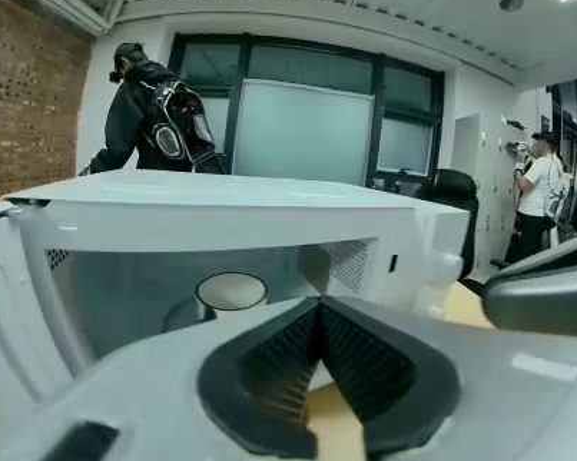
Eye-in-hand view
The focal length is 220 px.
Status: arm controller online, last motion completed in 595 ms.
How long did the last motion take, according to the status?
595 ms
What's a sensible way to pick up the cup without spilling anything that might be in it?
Grip its side gently and keep it upright.
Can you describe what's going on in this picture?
A gripper with black ridged fingers is in front of an open white appliance that looks like a microwave. Behind it, one person in dark clothes with a backpack stands near a brick wall, and another in a white shirt stands by some pale lockers. Large dark-framed windows fill the back wall.
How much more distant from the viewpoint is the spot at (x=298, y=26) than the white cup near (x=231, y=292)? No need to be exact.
5 ft
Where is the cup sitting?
Inside the open microwave
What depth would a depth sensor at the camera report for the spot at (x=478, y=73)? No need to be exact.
6 ft
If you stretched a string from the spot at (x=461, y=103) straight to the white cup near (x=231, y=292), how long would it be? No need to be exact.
11 ft
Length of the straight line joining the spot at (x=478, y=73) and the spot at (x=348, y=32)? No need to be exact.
6 ft
